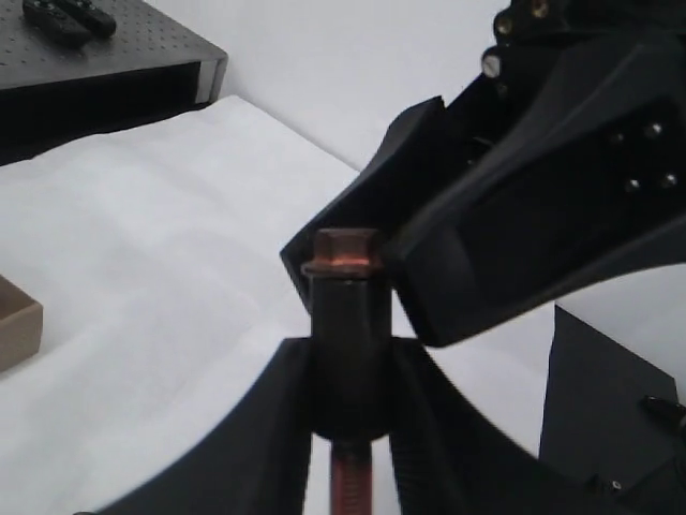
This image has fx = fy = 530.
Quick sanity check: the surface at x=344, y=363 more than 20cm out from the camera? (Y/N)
N
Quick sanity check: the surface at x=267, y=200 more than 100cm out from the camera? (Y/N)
N
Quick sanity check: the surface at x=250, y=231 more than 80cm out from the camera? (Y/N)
N
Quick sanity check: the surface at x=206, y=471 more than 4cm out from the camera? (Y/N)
Y
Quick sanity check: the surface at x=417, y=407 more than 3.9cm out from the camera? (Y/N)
Y
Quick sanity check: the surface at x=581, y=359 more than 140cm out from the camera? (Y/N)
N
